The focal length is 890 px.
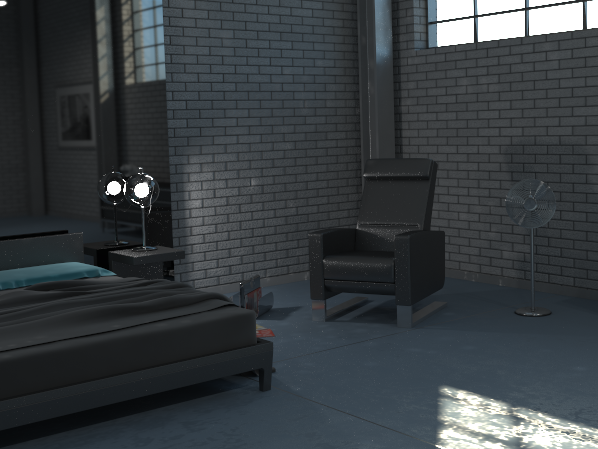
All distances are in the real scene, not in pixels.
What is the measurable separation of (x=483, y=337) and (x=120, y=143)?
2.97 meters

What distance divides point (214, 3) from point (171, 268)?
215 cm

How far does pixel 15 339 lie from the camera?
13.5 feet

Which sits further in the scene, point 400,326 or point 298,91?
point 298,91

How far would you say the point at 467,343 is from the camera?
5.44 metres

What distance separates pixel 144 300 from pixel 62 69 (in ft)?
7.39

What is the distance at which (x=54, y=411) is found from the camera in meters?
3.93

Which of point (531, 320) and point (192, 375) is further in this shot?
point (531, 320)

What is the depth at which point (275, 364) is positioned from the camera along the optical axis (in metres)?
5.14

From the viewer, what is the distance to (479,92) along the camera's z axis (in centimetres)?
726

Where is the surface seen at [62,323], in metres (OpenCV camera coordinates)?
(-1.13, 0.47, 4.33)

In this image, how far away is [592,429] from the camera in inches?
152

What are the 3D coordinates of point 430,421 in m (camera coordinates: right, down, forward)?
(0.60, 0.90, 4.06)

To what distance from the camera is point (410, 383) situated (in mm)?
4660

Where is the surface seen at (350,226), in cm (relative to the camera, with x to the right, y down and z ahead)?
(48, 2, 816)

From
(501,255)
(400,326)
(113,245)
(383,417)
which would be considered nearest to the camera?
(383,417)

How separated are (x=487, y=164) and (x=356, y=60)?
165 cm

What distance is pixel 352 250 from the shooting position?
6.56 metres

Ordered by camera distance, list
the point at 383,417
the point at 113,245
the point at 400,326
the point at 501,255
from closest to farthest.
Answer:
the point at 383,417 < the point at 400,326 < the point at 113,245 < the point at 501,255

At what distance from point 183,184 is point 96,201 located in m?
0.82

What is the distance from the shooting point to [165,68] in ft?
22.7

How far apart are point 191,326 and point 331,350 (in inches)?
50.4

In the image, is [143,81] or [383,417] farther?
[143,81]
